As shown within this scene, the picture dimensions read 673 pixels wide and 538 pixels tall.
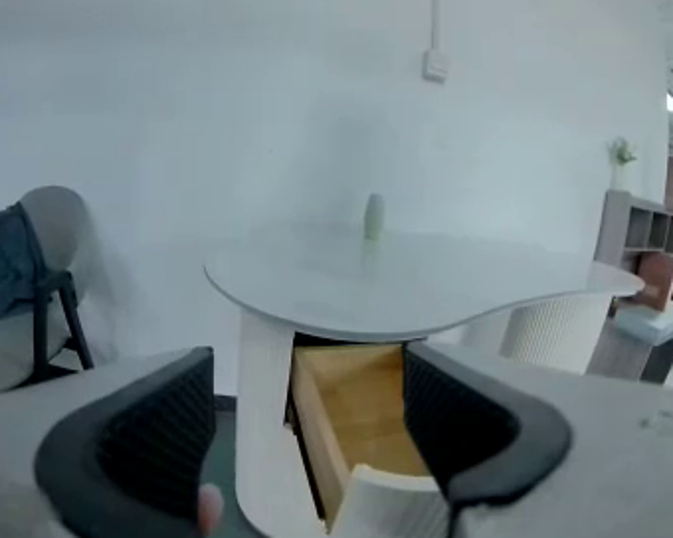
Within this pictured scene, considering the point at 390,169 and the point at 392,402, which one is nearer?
the point at 392,402

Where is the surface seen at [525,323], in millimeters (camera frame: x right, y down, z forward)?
(573, 185, 868)

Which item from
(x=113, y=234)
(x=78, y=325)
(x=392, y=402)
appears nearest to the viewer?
(x=392, y=402)

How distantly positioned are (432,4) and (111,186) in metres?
1.268

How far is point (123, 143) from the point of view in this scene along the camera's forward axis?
71.2 cm

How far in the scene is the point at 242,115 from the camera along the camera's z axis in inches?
30.39

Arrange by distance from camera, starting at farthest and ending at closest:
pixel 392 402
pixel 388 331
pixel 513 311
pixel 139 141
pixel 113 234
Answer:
1. pixel 513 311
2. pixel 113 234
3. pixel 139 141
4. pixel 392 402
5. pixel 388 331

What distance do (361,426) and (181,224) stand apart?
735 millimetres

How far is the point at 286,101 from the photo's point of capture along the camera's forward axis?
787mm

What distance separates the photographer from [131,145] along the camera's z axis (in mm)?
721

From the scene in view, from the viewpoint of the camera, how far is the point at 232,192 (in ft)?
2.773

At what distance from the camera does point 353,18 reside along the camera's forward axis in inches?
29.06

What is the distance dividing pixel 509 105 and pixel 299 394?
1.202 metres

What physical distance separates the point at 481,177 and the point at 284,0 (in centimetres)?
93.2

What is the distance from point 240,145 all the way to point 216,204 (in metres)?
0.198

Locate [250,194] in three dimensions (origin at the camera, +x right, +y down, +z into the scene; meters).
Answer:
(-0.262, -0.220, 0.860)

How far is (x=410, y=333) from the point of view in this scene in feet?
1.219

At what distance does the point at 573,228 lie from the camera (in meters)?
1.257

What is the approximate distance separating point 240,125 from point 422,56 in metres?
0.664

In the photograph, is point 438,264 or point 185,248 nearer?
point 438,264

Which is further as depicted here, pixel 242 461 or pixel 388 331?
pixel 242 461

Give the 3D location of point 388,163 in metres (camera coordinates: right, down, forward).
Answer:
(0.178, -0.340, 0.931)

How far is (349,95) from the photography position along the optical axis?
82.5 cm
